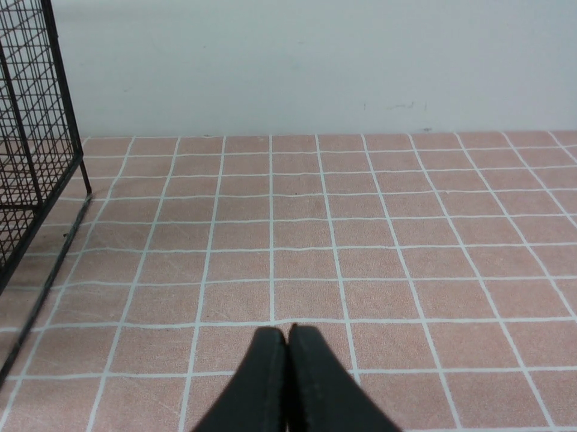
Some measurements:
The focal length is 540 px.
Guess how far pixel (231, 101) is from the lens. Round it.
Answer:
Pixel (231, 101) sits about 60 cm away.
Can you tell me which is farther away, pixel (97, 150) or pixel (311, 388)?
Answer:
Pixel (97, 150), I'd say.
Which has more distance from the camera: pixel (127, 140) or pixel (514, 318)?
Answer:
Pixel (127, 140) is further away.
Range to pixel (169, 47)? Round it.
Answer:
56 cm.
Pixel (241, 211) closer than 38 cm to the lens?
Answer:
nope
If you stretched a string from pixel (514, 318) straight to pixel (169, 47), how long would it be? Round it.
Answer:
Close to 41 cm.
Please compute the straight-line distance between pixel (311, 388) and pixel (127, 140). Round it.
Answer:
It comes to 56 cm.
